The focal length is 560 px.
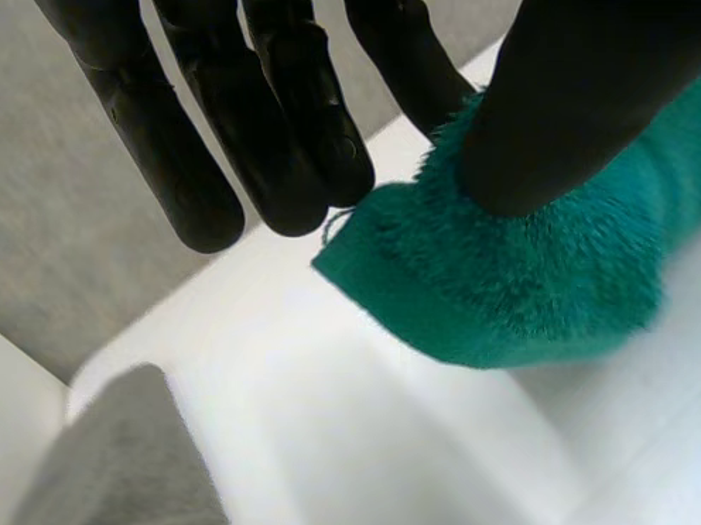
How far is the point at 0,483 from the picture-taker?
47.1 cm

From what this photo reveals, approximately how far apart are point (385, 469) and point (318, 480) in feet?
0.16

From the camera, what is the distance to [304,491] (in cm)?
36.2

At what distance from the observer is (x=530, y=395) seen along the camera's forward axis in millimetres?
325

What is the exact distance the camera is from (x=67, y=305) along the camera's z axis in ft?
2.22

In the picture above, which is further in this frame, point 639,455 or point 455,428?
point 455,428

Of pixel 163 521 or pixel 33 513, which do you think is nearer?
pixel 163 521

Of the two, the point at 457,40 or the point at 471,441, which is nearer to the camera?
the point at 471,441

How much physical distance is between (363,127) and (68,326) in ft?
1.49

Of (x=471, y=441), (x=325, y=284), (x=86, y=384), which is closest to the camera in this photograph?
(x=471, y=441)

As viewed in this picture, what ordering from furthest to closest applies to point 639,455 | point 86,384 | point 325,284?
1. point 86,384
2. point 325,284
3. point 639,455

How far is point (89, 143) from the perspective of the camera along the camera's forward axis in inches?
24.46

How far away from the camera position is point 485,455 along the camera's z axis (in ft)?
1.03

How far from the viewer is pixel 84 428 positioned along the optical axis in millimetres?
489

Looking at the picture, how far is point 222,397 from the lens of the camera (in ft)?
1.59

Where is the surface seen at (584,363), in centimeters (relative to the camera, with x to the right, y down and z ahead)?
(13.5, 5.8, 32.0)

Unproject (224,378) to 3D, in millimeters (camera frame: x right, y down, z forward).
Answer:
(-114, 105, 504)

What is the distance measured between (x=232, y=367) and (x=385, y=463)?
0.694 ft

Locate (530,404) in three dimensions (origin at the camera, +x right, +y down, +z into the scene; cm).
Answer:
(10.4, 8.2, 32.0)

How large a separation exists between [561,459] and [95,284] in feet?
1.91

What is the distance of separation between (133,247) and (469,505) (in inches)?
20.79

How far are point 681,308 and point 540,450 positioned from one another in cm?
11.4

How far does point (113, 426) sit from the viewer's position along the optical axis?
463 millimetres
